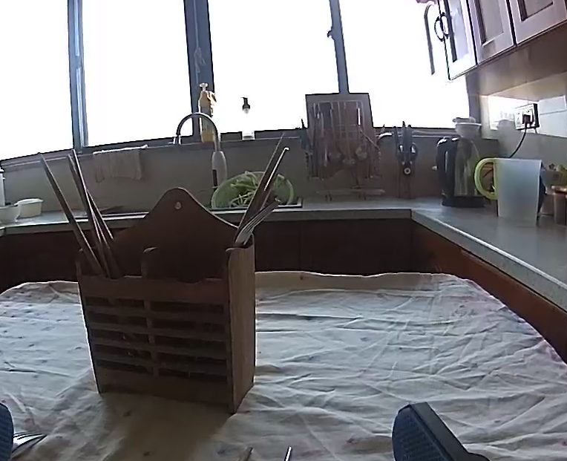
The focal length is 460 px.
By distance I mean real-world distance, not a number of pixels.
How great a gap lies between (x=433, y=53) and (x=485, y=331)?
1647 millimetres

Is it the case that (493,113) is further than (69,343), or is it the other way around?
(493,113)

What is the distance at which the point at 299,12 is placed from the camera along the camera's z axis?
6.743 ft

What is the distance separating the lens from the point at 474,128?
1959 millimetres

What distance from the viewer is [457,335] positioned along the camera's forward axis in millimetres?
509

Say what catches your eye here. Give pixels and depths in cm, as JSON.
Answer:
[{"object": "wooden utensil holder", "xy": [171, 326], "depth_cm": 36.5}, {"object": "fork tines", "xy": [27, 440], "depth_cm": 28.4}]

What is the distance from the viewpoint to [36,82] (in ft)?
6.988

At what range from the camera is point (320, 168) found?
1.774m

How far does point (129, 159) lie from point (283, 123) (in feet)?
2.384

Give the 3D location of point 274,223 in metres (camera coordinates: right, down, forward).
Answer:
(-0.026, -0.023, 1.425)

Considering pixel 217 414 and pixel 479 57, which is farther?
pixel 479 57

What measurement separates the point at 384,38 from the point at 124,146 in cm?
138.6

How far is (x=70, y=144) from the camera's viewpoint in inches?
85.42

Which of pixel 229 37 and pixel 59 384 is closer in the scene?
pixel 59 384

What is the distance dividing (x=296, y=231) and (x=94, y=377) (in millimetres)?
1047

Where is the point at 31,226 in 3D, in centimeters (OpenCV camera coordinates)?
(-89.2, -2.9, 145.6)

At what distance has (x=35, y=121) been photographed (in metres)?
2.160

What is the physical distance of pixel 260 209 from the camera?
0.395 m
